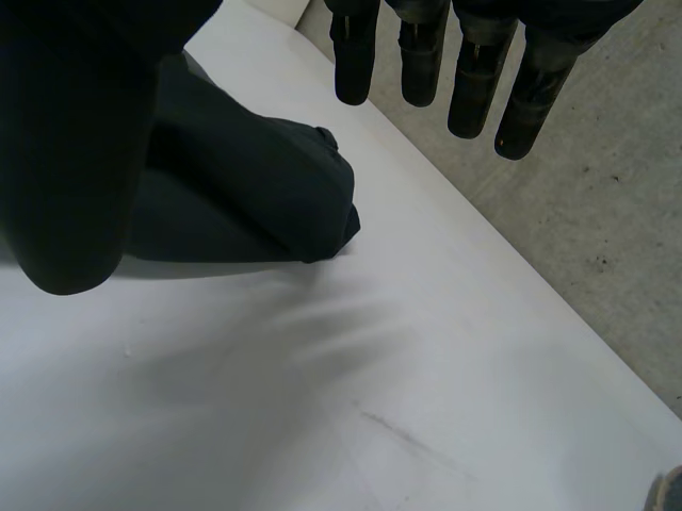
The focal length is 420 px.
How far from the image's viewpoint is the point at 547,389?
0.363 metres

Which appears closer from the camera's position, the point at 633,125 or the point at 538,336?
the point at 538,336

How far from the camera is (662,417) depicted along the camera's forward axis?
1.637 ft

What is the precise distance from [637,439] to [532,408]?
171mm

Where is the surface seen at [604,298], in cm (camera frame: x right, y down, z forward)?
(38.2, 6.7, 59.5)

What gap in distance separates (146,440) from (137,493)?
0.018 metres

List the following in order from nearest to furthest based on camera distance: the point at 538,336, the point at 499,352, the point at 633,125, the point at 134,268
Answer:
1. the point at 134,268
2. the point at 499,352
3. the point at 538,336
4. the point at 633,125

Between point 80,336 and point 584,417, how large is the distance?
39.3 cm

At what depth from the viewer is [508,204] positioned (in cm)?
67.5

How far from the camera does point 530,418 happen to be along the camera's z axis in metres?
0.311

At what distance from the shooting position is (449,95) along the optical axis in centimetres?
72.9

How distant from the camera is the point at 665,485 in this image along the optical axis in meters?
0.333

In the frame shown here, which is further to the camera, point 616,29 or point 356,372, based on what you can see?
point 616,29

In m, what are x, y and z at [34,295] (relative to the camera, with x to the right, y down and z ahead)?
(-0.118, 0.017, 0.162)

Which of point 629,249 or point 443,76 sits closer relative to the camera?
point 629,249

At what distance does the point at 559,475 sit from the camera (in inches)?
11.12

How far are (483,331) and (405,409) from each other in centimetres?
15.9

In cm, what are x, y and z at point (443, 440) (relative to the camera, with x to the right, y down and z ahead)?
(6.1, 10.8, 24.0)

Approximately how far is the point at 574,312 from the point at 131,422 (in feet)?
2.039

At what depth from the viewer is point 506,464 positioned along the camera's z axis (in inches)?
10.13

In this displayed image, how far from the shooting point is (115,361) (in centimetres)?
16.2

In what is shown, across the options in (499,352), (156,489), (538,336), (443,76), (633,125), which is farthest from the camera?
(443,76)

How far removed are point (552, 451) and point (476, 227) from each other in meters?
0.365
